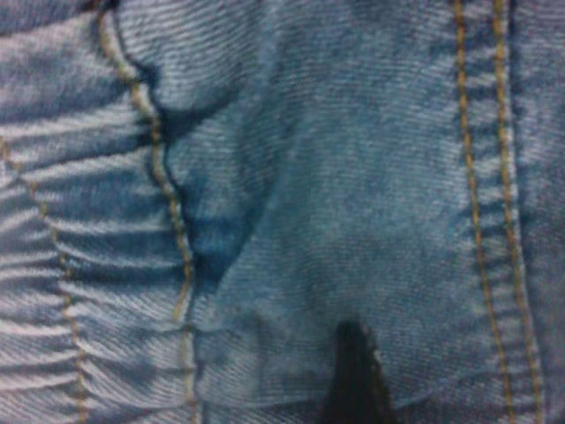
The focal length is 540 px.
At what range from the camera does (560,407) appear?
0.129 metres
